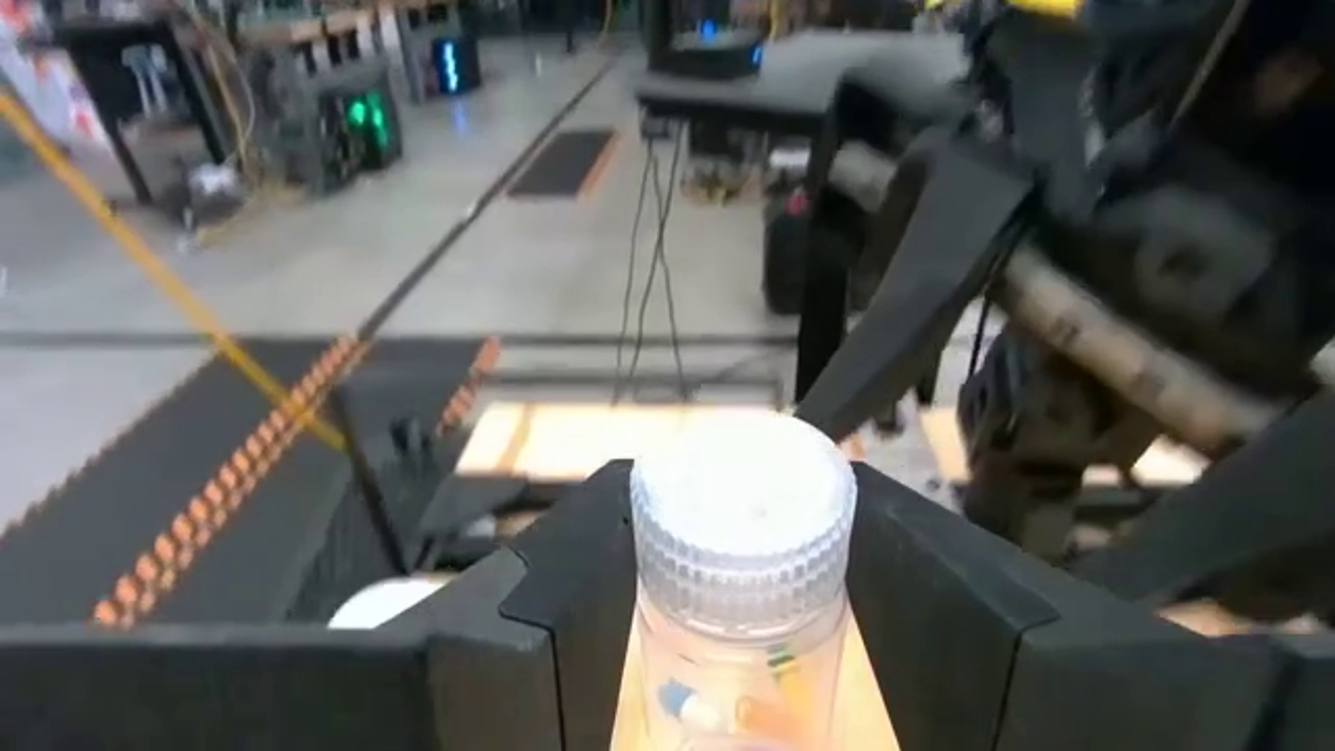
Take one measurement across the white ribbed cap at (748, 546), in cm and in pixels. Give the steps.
Physical size: about 2.9 cm
Edge pixels: (736, 416), (756, 630)
Size in pixels = sqrt((756 - 736)^2 + (630 - 416)^2) = 215 px
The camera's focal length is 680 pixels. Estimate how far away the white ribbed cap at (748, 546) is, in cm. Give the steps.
Depth = focal length * physical size / size in pixels = 680 * 2.9 / 215 = 9.2 cm
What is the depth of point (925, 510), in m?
0.086
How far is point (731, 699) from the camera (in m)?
0.099
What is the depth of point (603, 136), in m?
4.416
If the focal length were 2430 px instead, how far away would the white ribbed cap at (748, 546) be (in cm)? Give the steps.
Depth = focal length * physical size / size in pixels = 2430 * 2.9 / 215 = 32.8 cm
